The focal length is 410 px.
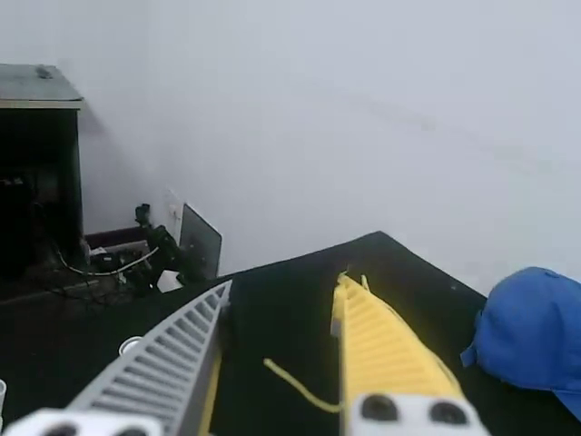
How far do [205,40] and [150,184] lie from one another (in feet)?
2.425

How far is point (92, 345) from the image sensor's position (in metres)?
0.507

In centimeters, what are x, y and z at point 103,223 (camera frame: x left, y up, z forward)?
(77.0, -5.1, 181.6)

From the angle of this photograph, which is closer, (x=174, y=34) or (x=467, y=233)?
(x=467, y=233)

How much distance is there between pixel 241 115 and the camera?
111.3 cm

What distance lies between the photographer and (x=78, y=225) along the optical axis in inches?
70.00

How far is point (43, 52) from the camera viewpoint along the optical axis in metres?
1.476

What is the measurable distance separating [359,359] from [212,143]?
1.214 metres

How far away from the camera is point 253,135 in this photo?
109.1 cm

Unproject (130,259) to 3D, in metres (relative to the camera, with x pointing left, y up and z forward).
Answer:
(0.654, -0.205, 1.812)

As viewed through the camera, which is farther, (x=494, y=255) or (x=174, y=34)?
(x=174, y=34)

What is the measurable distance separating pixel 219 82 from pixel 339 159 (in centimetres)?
48.5

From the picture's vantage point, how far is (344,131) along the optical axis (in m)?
0.847

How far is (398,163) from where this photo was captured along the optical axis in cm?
76.7

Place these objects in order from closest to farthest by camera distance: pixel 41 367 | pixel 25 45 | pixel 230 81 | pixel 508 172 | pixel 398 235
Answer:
pixel 41 367, pixel 508 172, pixel 398 235, pixel 230 81, pixel 25 45

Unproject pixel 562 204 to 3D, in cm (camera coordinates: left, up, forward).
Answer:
(-38.5, 1.0, 56.6)

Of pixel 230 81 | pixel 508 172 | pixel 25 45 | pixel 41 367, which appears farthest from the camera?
pixel 25 45

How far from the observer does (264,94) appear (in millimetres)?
1019

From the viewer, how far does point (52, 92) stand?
4.892ft

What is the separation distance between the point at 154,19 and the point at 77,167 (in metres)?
0.662

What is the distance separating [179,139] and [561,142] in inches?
45.24

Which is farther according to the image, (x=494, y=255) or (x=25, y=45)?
(x=25, y=45)

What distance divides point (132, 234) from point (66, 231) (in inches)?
10.32
